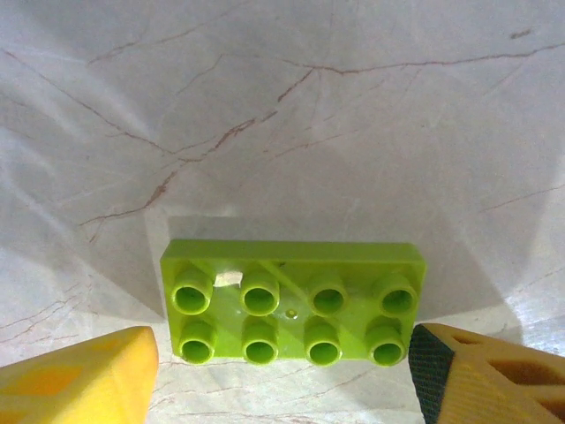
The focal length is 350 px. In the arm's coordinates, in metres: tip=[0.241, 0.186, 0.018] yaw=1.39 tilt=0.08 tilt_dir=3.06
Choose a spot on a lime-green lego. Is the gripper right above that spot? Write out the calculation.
Lime-green lego: pixel (291, 301)
Where the gripper would land: (283, 344)
Gap right in the image ~ 0.002 m
Gap up in the image ~ 0.014 m
Image right, in the arm's axes = (cos(yaw), sin(yaw)) = (cos(1.39), sin(1.39)) = (0.180, 0.984)
Image up, in the arm's axes = (-sin(yaw), cos(yaw)) = (-0.984, 0.180)
Move = gap right * image right + gap up * image up = 0.002 * (0.180, 0.984) + 0.014 * (-0.984, 0.180) = (-0.013, 0.004) m
New position = tip + move = (0.241, 0.186) + (-0.013, 0.004) = (0.228, 0.190) m
Length of the move = sqrt((-0.013)**2 + 0.004**2) = 0.014 m
Lined up (within 0.02 m)? 0.014 < 0.02, so yes
